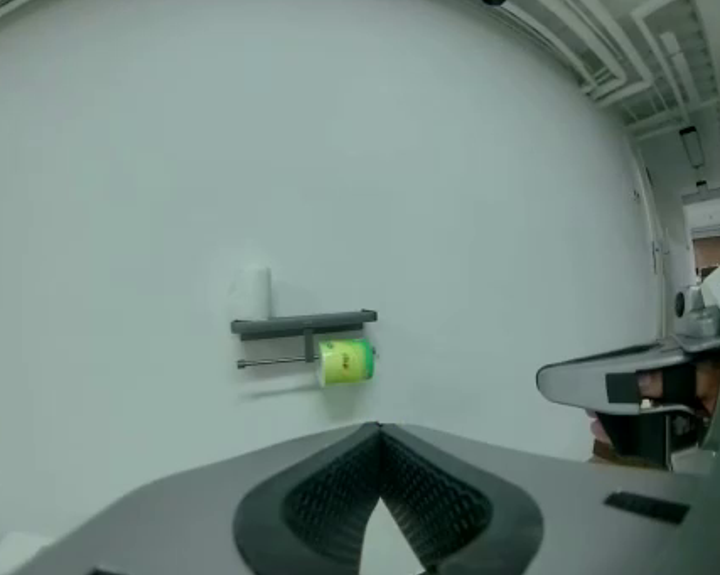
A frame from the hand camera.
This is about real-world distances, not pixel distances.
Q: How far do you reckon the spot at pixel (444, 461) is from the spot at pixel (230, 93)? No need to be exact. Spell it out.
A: Eight hundred twenty-four millimetres
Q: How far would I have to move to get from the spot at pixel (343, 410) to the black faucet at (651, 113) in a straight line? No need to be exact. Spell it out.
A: Black faucet not visible
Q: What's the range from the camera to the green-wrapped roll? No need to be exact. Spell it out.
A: Four hundred seventy-six millimetres
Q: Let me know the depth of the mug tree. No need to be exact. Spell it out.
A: Not in the image
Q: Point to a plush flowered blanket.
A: Not in this picture
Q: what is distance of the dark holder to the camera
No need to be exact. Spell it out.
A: Four hundred seventy-four millimetres
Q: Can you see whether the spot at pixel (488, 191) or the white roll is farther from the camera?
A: The spot at pixel (488, 191)
